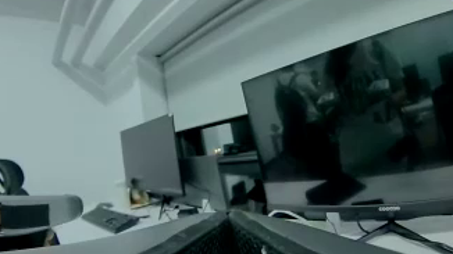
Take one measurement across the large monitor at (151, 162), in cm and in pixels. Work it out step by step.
Real size: about 35.7 cm
Edges: (145, 124), (156, 194)
Size in pixels = sqrt((156 - 145)^2 + (194 - 124)^2) = 71 px
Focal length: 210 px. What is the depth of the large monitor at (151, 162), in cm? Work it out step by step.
Depth = focal length * real size / size in pixels = 210 * 35.7 / 71 = 105.6 cm
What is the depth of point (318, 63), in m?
0.431
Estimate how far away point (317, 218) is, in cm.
58.2
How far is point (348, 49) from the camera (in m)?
0.388
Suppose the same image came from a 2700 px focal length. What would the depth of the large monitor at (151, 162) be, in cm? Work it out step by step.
Depth = focal length * real size / size in pixels = 2700 * 35.7 / 71 = 1357.6 cm
